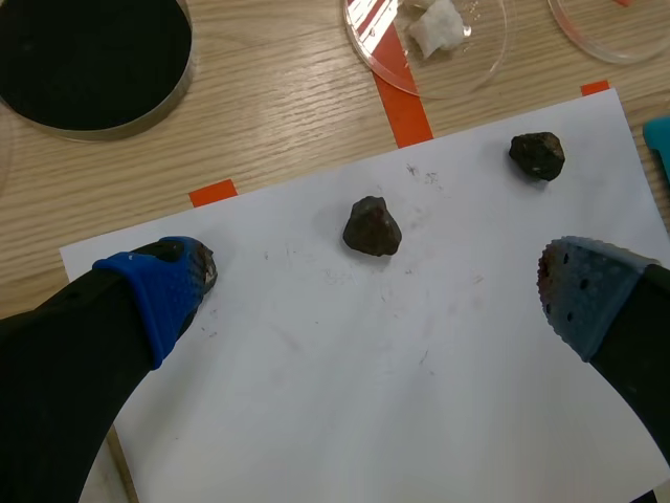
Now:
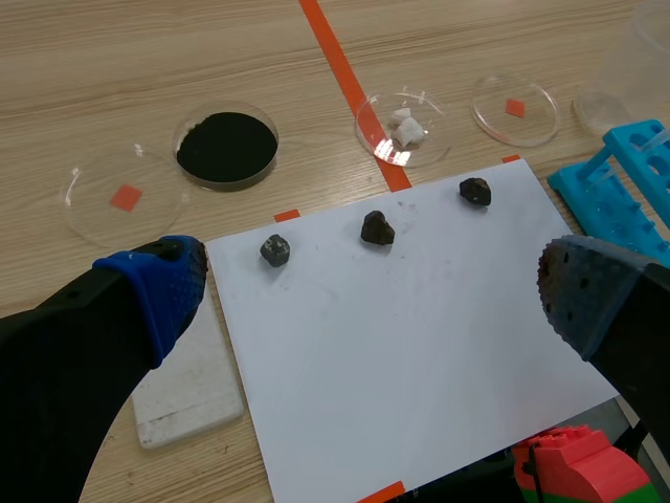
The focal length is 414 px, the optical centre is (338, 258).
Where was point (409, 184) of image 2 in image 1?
[430, 133]
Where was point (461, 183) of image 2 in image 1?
[515, 139]
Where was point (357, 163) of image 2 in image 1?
[342, 88]
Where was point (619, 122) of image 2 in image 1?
out of view
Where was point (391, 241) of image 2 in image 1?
[393, 251]
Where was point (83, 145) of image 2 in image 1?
out of view
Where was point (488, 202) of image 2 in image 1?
[554, 176]
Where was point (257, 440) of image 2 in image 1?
out of view
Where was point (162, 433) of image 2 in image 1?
out of view
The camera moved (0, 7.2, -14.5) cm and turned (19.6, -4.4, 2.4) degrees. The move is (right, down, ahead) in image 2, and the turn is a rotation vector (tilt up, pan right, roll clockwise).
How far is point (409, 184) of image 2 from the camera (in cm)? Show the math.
In image 1: (430, 133)
Lens distortion: small
Corrected for the turn = (430, 133) rotated by (-19.6, 4.4, -2.4) degrees = (457, 273)
Disparity in y = 273 - 184 = 89 px
Pixels from centre = 273 - 258 = 15 px
Depth = (focal length × move down - pixels from centre × move ahead) / disparity = (414 × 7.2 - 15 × (-14.5)) / 89 = (2980.8 - (-217.5)) / 89 = 3198.3 / 89 = 35.9 cm
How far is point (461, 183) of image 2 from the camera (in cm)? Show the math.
In image 1: (515, 139)
Lens distortion: small
Corrected for the turn = (515, 139) rotated by (-19.6, 4.4, -2.4) degrees = (544, 274)
Disparity in y = 274 - 183 = 91 px
Pixels from centre = 274 - 258 = 16 px
Depth = (focal length × move down - pixels from centre × move ahead) / disparity = (414 × 7.2 - 16 × (-14.5)) / 91 = (2980.8 - (-232)) / 91 = 3212.8 / 91 = 35.3 cm
